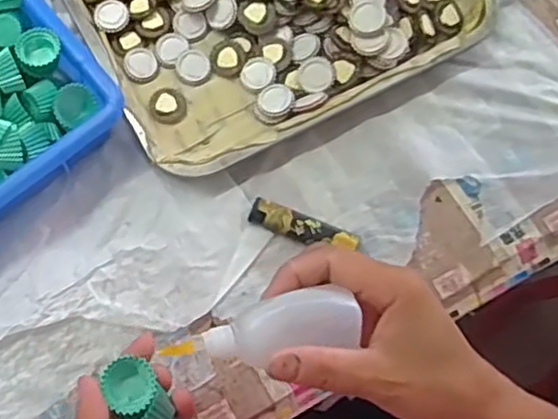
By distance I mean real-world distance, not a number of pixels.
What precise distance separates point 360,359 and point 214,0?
0.326 m

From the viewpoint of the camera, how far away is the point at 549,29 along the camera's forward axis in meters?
0.588

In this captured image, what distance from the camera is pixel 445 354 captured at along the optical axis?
359mm

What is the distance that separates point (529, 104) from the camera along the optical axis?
566 millimetres

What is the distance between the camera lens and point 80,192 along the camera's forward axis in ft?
1.643

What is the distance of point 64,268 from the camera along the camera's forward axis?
476 millimetres

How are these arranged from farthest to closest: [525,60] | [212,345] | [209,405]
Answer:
1. [525,60]
2. [209,405]
3. [212,345]

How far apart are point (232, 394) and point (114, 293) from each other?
108 millimetres

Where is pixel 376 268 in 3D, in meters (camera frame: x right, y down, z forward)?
(0.047, 0.030, 0.364)

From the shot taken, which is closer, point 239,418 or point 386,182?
point 239,418

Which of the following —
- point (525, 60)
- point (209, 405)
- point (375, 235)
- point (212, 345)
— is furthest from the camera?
point (525, 60)

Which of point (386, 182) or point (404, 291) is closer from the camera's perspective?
point (404, 291)

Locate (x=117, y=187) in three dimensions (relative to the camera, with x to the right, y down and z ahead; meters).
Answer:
(-0.123, -0.017, 0.503)

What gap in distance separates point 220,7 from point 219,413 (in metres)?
0.312

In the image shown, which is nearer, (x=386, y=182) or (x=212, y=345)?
(x=212, y=345)

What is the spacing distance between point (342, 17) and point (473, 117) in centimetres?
12.7

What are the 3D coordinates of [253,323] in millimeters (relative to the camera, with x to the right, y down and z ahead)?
(-14, 57, 346)

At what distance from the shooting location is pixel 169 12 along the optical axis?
549 mm

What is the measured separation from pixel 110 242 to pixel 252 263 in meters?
0.105

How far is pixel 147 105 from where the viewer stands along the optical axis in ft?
1.720

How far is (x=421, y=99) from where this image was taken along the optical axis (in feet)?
1.835

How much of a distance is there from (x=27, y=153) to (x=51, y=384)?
163mm

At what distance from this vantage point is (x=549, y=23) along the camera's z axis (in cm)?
58.9
